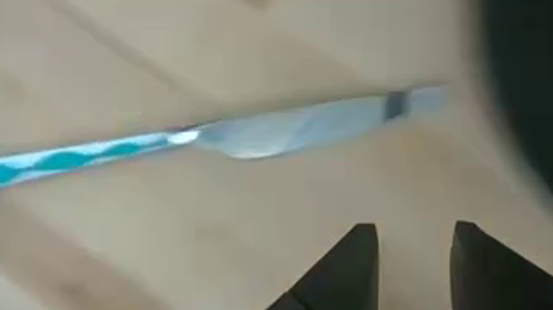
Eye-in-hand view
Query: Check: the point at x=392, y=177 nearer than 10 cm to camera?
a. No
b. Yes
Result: a
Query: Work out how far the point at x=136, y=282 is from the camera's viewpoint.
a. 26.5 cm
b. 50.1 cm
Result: a
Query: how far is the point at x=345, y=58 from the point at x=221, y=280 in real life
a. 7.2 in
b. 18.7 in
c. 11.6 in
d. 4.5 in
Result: d
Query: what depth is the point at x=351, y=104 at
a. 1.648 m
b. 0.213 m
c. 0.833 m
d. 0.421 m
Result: b
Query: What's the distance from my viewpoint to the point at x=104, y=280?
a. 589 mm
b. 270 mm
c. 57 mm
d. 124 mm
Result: b
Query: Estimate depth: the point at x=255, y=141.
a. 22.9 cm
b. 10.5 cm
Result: a
